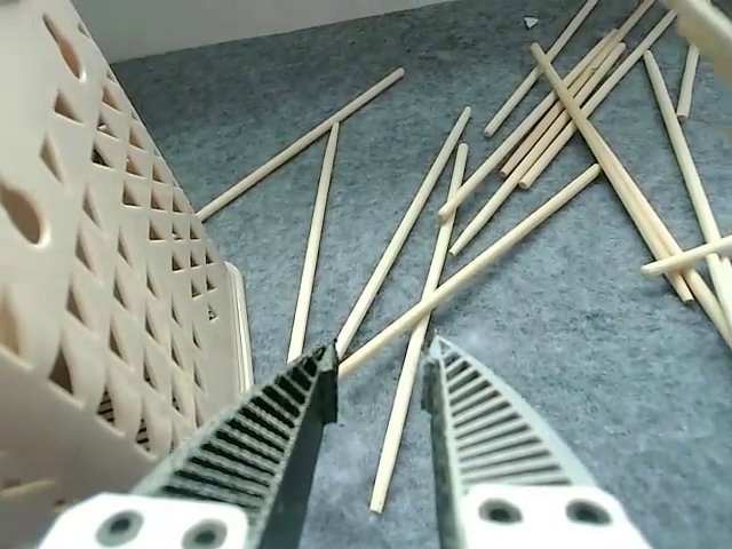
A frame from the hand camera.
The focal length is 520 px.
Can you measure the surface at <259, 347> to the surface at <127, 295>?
I'd say 9.3cm.
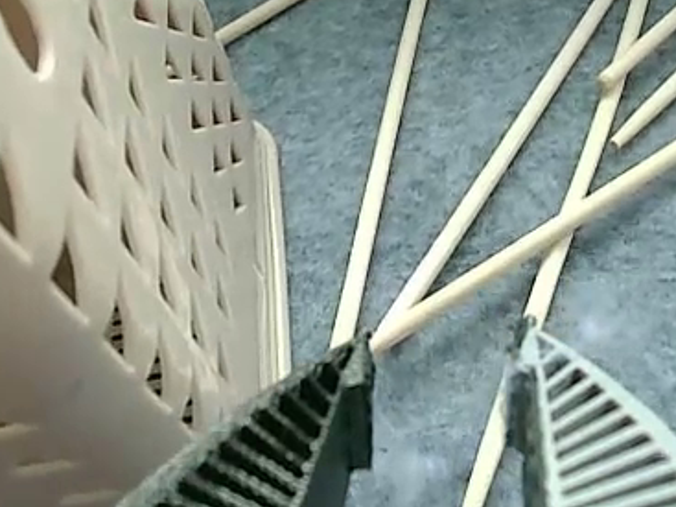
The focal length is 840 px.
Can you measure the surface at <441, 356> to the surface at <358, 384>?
I'd say 9.4cm.
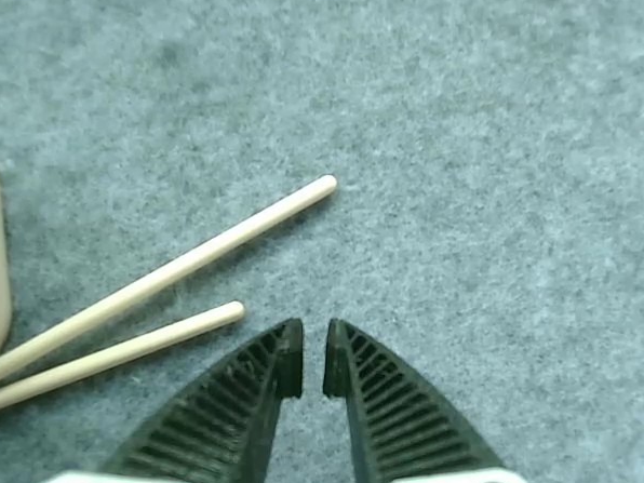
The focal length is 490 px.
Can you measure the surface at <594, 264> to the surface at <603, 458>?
I'd say 8.4cm.
